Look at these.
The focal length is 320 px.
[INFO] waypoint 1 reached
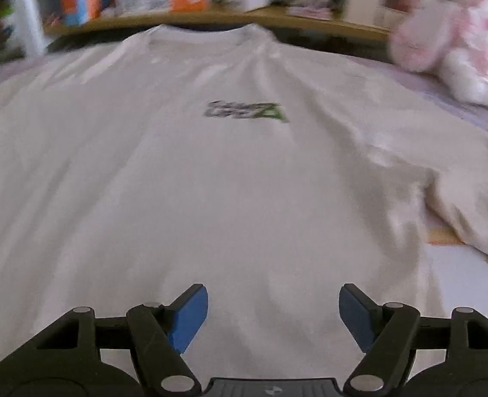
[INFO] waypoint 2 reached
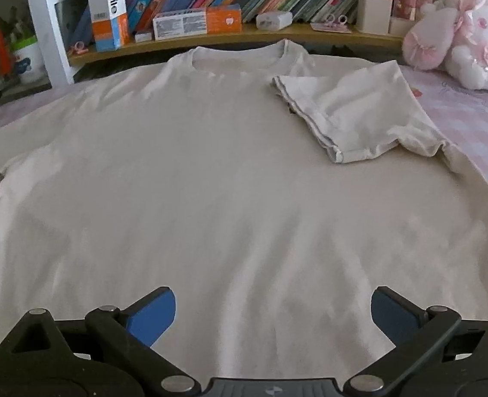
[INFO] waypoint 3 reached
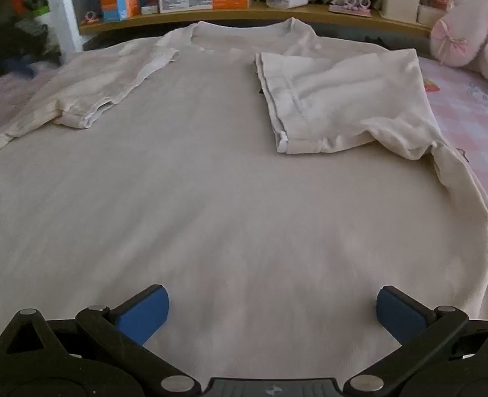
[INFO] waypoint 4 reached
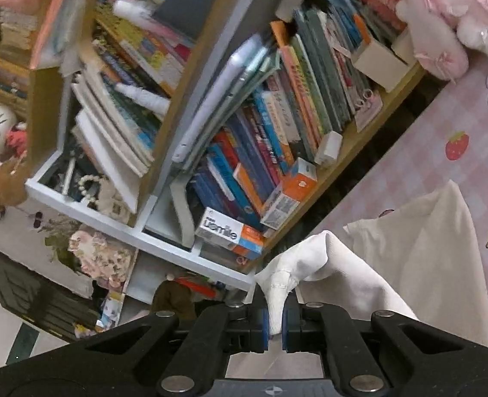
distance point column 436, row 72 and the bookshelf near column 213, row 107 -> Somewhere around 32.5 cm.
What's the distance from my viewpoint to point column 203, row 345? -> 7.0 cm from the camera.
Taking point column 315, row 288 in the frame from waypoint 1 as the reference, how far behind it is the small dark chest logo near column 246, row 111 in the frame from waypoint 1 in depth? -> About 11.7 cm.
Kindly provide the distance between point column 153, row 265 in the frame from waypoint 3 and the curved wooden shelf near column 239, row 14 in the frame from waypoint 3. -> I'd say 40.6 cm.
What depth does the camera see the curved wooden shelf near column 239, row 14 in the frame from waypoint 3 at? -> It's about 42.5 cm away.
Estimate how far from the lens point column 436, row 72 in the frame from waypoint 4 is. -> About 35.9 cm from the camera.
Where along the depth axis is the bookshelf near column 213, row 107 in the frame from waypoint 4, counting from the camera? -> Estimated at 46.7 cm.
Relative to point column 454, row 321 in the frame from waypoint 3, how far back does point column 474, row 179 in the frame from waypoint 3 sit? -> I'd say 11.8 cm.
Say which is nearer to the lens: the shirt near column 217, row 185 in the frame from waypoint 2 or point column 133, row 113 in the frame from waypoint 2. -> The shirt near column 217, row 185 in the frame from waypoint 2 is the nearer one.
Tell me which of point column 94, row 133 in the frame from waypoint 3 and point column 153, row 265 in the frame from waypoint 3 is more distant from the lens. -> Looks like point column 94, row 133 in the frame from waypoint 3.
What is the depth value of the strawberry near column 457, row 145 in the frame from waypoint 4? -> That's 31.2 cm.
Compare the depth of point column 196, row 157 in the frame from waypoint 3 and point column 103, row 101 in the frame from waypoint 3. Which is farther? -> Looks like point column 103, row 101 in the frame from waypoint 3.
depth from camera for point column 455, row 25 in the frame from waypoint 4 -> Depth: 27.5 cm.
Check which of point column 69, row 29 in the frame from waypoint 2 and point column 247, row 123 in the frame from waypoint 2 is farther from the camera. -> Point column 69, row 29 in the frame from waypoint 2 is the more distant one.
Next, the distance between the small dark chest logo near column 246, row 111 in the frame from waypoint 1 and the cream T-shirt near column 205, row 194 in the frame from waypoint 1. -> About 10.8 cm, straight-line.
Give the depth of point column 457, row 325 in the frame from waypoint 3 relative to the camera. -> About 6.8 cm.
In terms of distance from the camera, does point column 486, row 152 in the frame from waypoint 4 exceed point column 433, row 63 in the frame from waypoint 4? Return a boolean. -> False
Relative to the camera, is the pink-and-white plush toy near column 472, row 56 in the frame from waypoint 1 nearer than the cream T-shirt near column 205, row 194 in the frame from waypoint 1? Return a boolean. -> False
